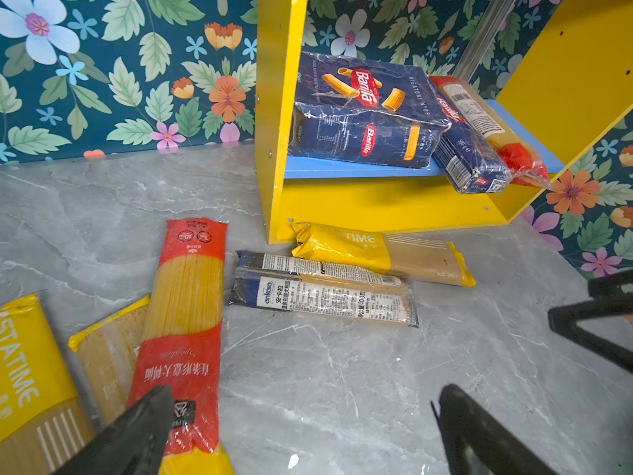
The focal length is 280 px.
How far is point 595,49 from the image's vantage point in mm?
441

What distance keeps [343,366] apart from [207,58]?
1.704ft

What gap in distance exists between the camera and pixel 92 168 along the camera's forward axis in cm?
46.6

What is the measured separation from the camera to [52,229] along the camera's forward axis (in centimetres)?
38.8

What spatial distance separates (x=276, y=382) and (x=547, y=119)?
60.9cm

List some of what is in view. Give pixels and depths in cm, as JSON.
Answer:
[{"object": "red-ended bag", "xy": [185, 314], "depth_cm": 31.4}]

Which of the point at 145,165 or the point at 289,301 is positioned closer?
the point at 289,301

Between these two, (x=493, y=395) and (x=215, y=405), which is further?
(x=493, y=395)

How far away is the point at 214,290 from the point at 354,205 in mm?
292

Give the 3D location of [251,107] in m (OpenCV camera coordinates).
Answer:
(-0.137, -0.252, 0.576)

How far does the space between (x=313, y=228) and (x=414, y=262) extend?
16.9cm

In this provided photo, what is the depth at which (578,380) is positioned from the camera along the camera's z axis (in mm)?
414

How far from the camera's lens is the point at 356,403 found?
0.335 meters

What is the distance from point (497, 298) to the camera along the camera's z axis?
0.475 meters

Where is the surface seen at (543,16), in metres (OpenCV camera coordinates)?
(0.458, -0.415, 0.580)

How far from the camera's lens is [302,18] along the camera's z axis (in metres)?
0.227

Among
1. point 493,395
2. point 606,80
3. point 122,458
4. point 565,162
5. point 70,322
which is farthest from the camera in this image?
point 565,162

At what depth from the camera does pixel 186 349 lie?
0.935 feet
